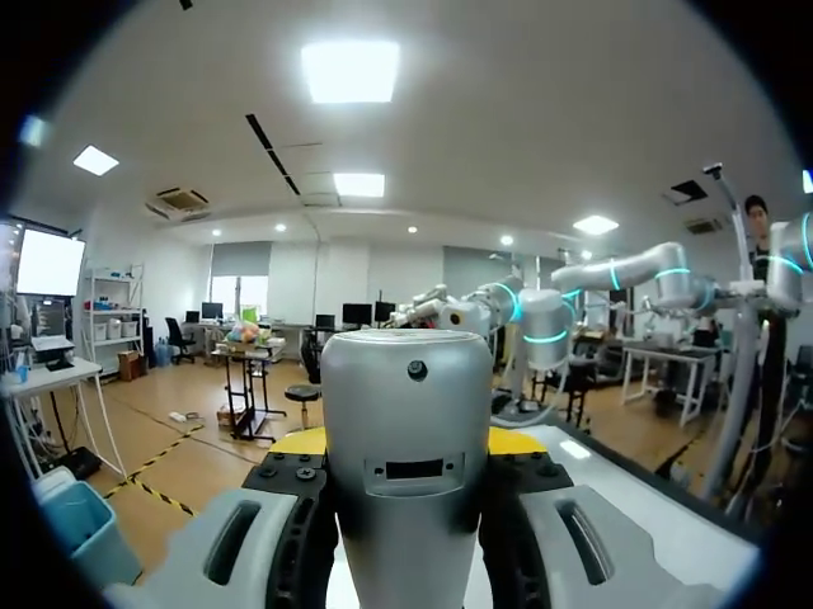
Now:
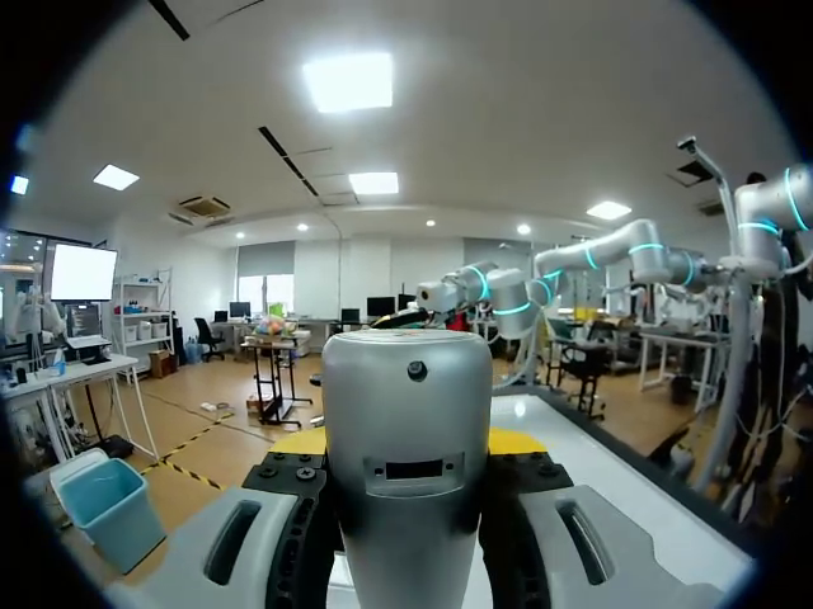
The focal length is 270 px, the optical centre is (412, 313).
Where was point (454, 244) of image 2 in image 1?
[434, 252]
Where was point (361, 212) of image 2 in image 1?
[342, 214]
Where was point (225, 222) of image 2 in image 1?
[202, 217]
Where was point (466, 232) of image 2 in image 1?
[448, 241]
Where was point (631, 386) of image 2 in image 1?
[614, 399]
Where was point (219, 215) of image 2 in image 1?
[196, 209]
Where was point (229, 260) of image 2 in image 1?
[203, 258]
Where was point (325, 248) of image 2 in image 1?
[303, 250]
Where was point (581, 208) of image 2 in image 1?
[568, 222]
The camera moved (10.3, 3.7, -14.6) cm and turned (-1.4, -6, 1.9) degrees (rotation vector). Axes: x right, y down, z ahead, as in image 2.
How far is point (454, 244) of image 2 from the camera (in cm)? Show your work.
In image 1: (434, 252)
Lens distortion: small
With the camera's turn undone = (434, 252) rotated by (1.4, 6, -1.9) degrees = (461, 243)
Disparity in x = 461 - 454 = 7 px, too small to triangulate
Estimated depth ≈ 495.5 cm
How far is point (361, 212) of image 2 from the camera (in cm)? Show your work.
In image 1: (342, 214)
Lens distortion: too large to triangulate
Estimated depth ≈ 401.0 cm
